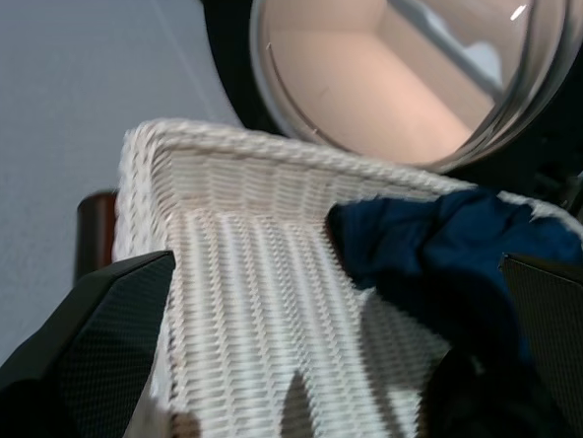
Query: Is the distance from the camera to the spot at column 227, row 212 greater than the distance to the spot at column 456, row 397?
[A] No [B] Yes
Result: [B] Yes
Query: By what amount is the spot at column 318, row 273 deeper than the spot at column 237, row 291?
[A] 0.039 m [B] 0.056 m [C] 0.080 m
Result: [A] 0.039 m
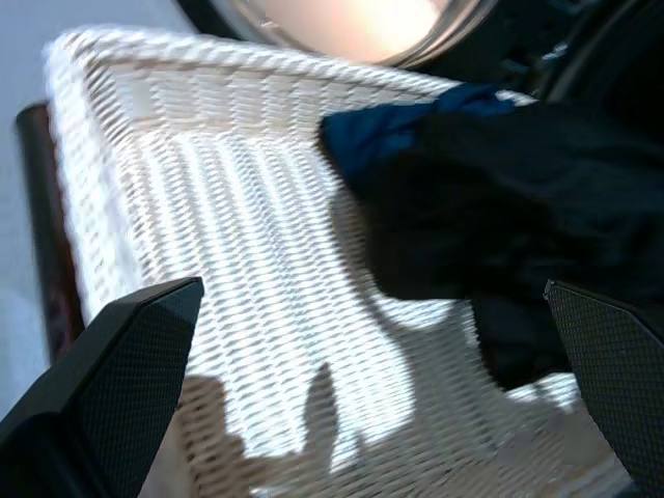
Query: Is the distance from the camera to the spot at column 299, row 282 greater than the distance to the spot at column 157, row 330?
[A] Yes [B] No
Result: [A] Yes
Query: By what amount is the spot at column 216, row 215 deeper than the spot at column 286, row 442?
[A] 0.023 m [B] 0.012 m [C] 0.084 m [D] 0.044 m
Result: [D] 0.044 m
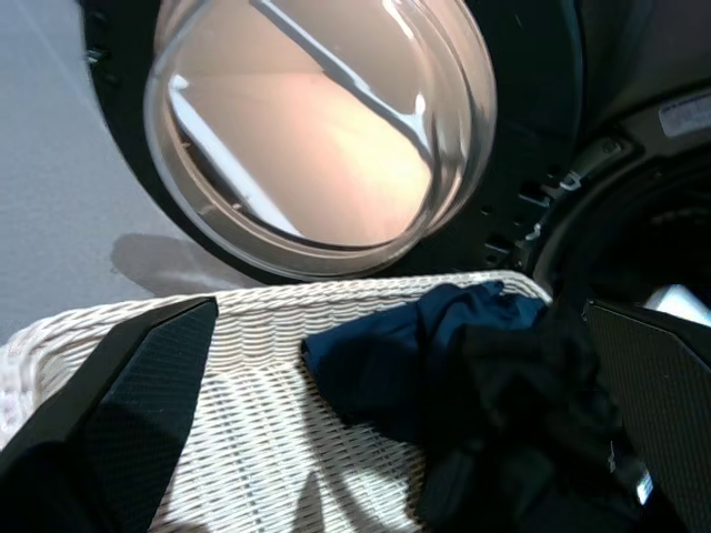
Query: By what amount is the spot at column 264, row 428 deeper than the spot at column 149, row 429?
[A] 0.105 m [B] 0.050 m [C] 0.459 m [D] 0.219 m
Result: [D] 0.219 m
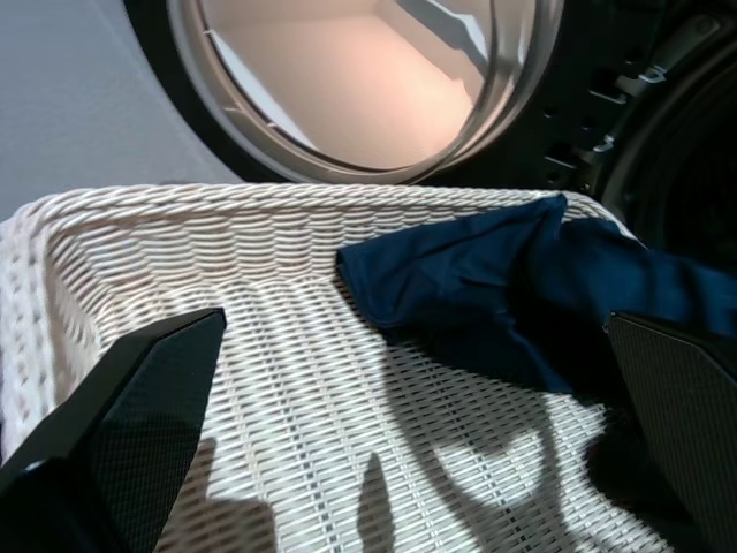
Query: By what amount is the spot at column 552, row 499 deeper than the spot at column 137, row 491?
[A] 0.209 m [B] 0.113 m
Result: [A] 0.209 m
